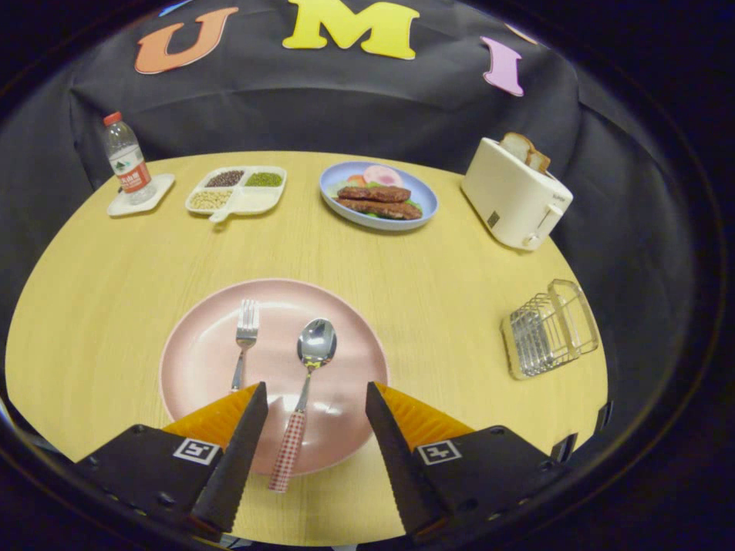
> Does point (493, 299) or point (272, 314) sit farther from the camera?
point (493, 299)
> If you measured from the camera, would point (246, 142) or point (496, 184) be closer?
point (496, 184)
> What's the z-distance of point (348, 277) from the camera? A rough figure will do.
approx. 11 inches
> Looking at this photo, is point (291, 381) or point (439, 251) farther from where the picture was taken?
point (439, 251)
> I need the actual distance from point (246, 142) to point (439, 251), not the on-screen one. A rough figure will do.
approx. 24 inches
